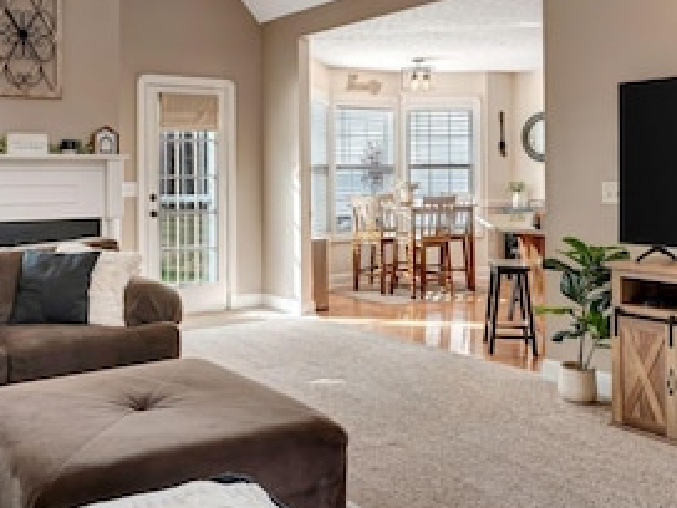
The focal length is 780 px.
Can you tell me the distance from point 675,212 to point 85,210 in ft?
13.3

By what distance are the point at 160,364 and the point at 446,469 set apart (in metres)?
1.27

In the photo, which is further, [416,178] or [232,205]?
[416,178]

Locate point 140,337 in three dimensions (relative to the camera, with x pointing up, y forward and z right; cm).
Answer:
(-42, 390, -101)

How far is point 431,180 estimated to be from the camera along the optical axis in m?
9.44

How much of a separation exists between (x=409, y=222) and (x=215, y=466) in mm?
5965

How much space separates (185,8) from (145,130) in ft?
3.82

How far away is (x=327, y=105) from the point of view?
849cm

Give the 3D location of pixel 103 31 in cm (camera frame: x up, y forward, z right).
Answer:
(179, 594, -189)

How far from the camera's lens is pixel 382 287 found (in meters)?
8.17

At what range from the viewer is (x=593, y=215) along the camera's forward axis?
4.62 m

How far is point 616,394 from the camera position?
13.5 ft

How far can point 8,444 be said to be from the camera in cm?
230

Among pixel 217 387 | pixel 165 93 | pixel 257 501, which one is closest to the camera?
pixel 257 501

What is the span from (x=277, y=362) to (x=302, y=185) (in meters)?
2.17

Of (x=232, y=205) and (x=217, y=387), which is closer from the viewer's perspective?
(x=217, y=387)

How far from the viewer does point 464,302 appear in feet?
25.2

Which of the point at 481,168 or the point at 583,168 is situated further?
the point at 481,168

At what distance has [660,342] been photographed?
3907mm

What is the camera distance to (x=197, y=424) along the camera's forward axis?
2.39 meters

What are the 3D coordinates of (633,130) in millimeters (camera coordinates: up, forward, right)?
(639, 4119, 1466)

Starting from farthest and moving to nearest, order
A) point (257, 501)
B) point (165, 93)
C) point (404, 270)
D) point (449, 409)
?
point (404, 270) > point (165, 93) > point (449, 409) > point (257, 501)

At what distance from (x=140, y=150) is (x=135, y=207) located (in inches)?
19.4
